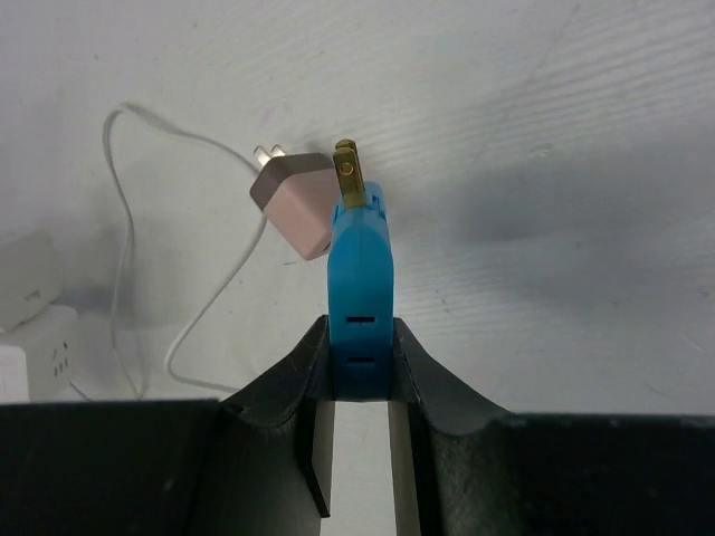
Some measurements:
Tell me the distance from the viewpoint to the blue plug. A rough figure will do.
11 cm.

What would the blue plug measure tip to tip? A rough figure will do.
5 cm.

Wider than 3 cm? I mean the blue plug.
No.

